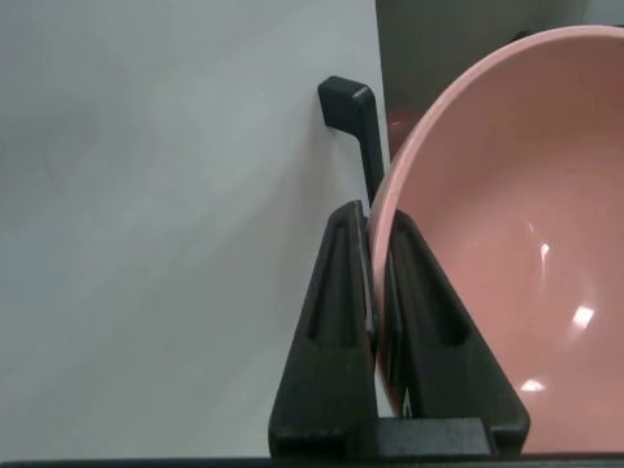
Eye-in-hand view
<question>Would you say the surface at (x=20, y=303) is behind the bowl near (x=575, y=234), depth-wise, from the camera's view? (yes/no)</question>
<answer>No.</answer>
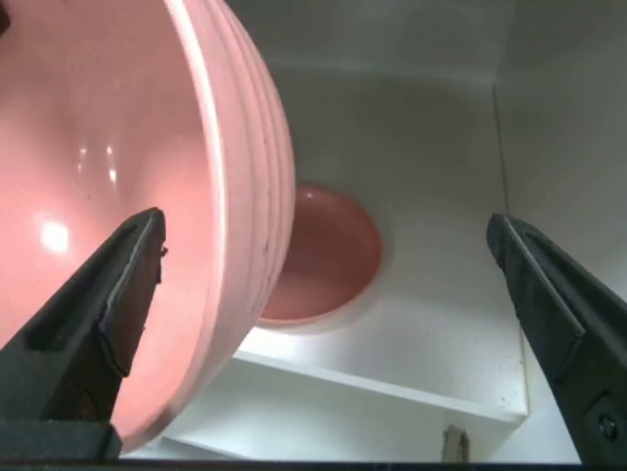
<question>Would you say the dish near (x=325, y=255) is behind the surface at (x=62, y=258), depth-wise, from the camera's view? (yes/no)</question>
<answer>Yes.</answer>
